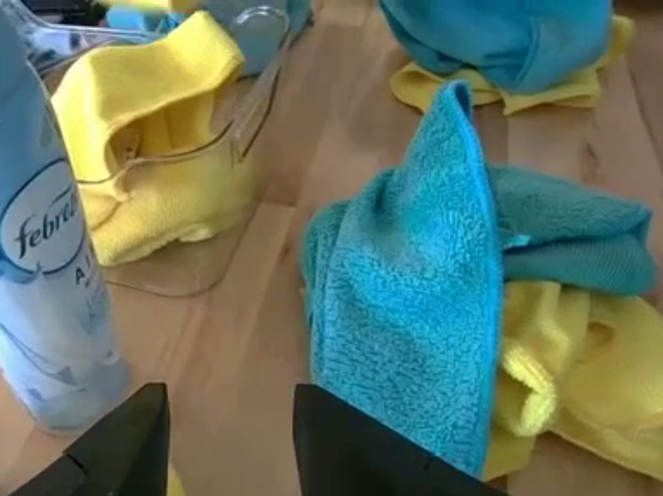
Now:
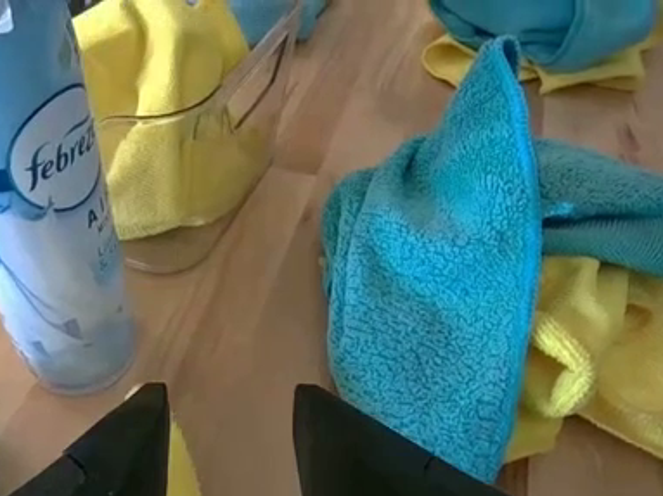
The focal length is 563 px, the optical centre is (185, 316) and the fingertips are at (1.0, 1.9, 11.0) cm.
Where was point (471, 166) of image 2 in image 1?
[433, 202]
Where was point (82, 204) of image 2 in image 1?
[68, 265]
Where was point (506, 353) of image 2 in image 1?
[476, 378]
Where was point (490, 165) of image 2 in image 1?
[451, 201]
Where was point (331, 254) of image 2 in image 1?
[311, 287]
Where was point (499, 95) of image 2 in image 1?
[455, 136]
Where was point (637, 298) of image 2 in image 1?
[599, 315]
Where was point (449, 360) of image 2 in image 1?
[424, 387]
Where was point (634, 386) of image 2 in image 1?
[600, 401]
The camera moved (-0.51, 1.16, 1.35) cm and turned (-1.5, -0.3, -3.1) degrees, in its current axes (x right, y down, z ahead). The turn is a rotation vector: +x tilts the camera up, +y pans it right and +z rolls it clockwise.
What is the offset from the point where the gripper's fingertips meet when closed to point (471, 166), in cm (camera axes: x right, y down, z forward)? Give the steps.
In image 1: (433, 202)
Lens distortion: small
With the camera's turn undone = (433, 202) rotated by (1.5, 0.3, 3.1) degrees = (444, 200)
Parallax in y = 200 − 166 = 34 px
Pixels from centre = 200 − 316 = -116 px
Depth = (focal length × move down − pixels from centre × move ahead) / parallax = (563 × 1.16 − (-116) × 1.35) / 34 = (653.08 − (-156.6)) / 34 = 809.68 / 34 = 23.8 cm
Right of the camera = (x − centre x) × depth / focal length = (471 − 185) × 23.8 / 563 = 12.1 cm
Down from the camera = (y − centre y) × depth / focal length = (166 − 316) × 23.8 / 563 = -6.3 cm
Offset = (right, down, depth) − fingertips = (12.1, -6.3, 23.8) − (1.0, 1.9, 11.0) = (11.1, -8.2, 12.8) cm
Would the fingertips close on that exact spot? no
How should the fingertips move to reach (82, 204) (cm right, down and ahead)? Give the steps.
In image 1: (68, 265)
Lens distortion: small
With the camera's turn undone = (68, 265) rotated by (1.5, 0.3, 3.1) degrees = (74, 244)
Parallax in y = 244 − 204 = 40 px
Pixels from centre = 244 − 316 = -72 px
Depth = (focal length × move down − pixels from centre × move ahead) / parallax = (563 × 1.16 − (-72) × 1.35) / 40 = (653.08 − (-97.2)) / 40 = 750.28 / 40 = 18.8 cm
Right of the camera = (x − centre x) × depth / focal length = (82 − 185) × 18.8 / 563 = -3.4 cm
Down from the camera = (y − centre y) × depth / focal length = (204 − 316) × 18.8 / 563 = -3.7 cm
Offset = (right, down, depth) − fingertips = (-3.4, -3.7, 18.8) − (1.0, 1.9, 11.0) = (-4.4, -5.6, 7.8) cm
Would the fingertips close on that exact spot? no
